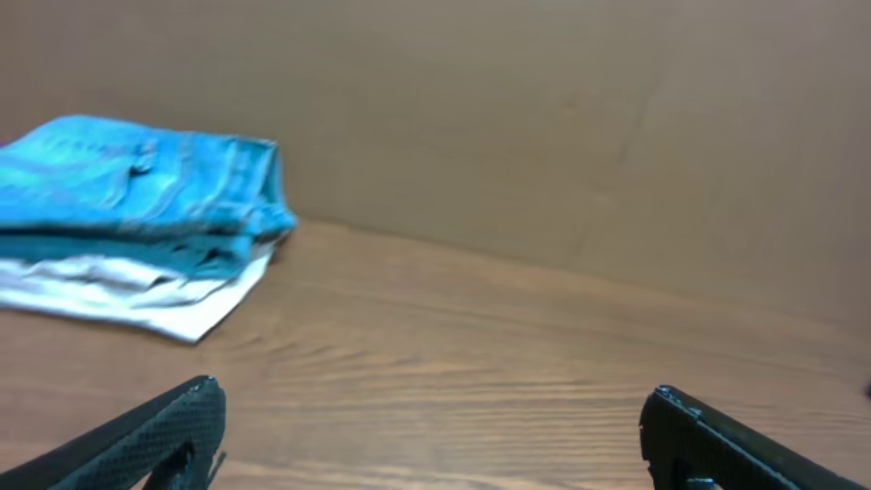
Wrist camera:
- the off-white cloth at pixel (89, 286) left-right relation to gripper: Left
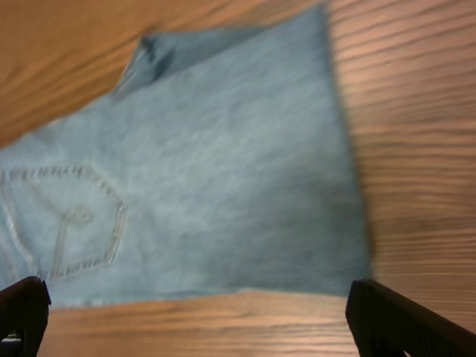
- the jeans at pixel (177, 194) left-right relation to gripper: Left
